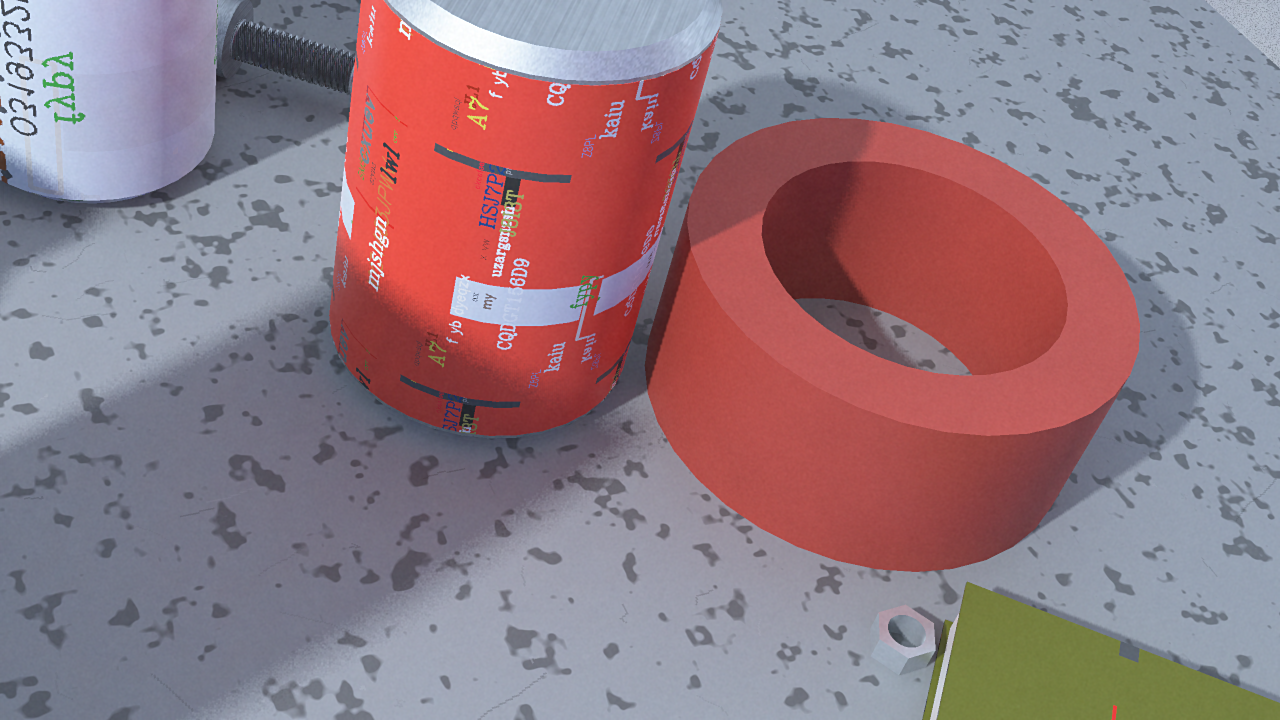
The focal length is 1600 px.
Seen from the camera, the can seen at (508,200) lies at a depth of 32.3 centimetres.
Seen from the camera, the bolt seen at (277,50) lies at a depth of 44.5 centimetres.
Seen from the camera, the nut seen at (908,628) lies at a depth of 36.0 centimetres.
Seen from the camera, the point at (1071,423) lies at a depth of 35.3 centimetres.
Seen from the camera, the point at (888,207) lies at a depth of 41.9 centimetres.
